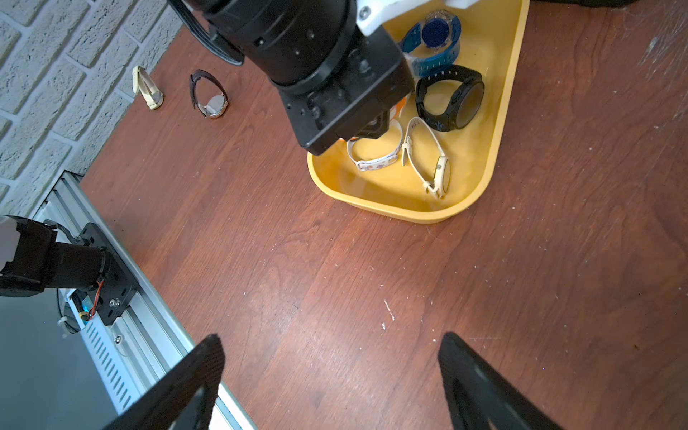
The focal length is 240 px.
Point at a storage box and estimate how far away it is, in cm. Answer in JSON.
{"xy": [388, 191], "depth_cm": 27.1}
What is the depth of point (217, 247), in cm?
33.8
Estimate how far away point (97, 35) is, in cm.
49.8
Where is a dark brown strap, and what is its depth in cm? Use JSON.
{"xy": [197, 78], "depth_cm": 36.1}
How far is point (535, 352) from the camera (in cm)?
19.6
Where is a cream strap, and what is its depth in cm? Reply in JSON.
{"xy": [366, 165], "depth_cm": 27.6}
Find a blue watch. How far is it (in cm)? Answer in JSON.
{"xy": [435, 32], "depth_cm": 27.6}
